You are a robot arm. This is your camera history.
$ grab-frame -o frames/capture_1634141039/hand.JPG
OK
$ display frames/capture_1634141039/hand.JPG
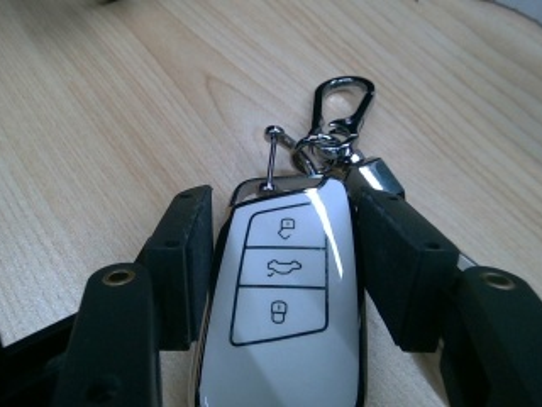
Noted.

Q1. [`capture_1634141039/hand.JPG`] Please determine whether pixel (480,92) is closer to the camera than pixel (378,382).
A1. nope

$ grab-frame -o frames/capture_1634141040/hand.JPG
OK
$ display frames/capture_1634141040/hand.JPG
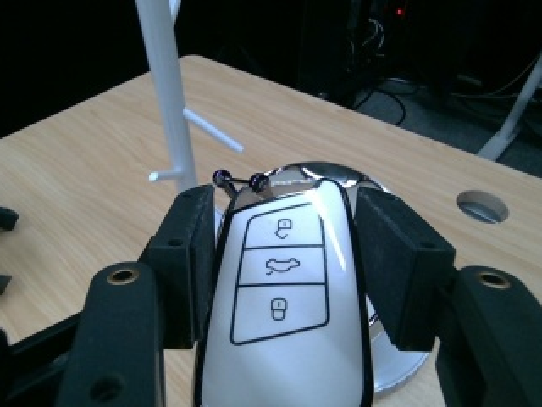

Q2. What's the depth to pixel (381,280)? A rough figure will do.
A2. 0.09 metres

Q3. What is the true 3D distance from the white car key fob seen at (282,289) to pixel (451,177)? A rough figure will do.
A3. 0.40 metres

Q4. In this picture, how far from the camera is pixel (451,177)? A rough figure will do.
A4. 0.43 metres

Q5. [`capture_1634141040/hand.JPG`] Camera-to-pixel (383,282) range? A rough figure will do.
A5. 0.09 metres

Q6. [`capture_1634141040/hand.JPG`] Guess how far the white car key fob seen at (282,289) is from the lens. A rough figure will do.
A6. 0.09 metres

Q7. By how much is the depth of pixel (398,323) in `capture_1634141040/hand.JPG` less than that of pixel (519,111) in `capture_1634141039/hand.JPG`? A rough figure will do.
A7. 0.07 metres

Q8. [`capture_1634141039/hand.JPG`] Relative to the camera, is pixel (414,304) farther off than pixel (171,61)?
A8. nope

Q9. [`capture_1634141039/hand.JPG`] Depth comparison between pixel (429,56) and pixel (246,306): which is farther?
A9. pixel (429,56)

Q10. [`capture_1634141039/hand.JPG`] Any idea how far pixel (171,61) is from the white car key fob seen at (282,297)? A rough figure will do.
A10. 0.11 metres

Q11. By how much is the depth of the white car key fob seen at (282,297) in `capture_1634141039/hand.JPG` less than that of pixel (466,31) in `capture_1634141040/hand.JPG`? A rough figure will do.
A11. 1.33 metres

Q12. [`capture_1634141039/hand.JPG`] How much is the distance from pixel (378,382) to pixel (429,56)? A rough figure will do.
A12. 0.13 metres

